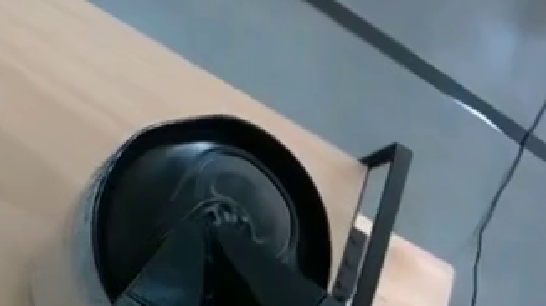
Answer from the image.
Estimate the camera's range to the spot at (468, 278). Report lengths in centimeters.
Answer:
Approx. 171.5 cm
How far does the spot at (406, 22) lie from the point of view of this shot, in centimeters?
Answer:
Approx. 191.9 cm
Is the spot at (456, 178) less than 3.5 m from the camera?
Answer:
Yes
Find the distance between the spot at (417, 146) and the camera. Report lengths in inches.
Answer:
Approx. 70.0 in
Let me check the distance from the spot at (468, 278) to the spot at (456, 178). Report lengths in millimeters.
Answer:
Approx. 304 mm
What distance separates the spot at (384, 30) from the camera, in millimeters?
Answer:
Approx. 1864 mm
